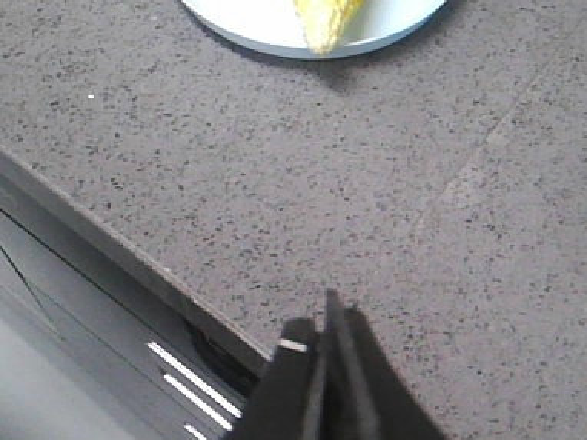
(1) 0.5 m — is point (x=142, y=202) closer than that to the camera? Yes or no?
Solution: yes
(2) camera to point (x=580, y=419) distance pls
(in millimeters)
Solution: 317
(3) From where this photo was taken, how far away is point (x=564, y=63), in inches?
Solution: 16.2
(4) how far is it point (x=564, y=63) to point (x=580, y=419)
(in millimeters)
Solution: 194
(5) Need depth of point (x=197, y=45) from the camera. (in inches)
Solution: 16.3
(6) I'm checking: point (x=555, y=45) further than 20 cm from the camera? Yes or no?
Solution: yes
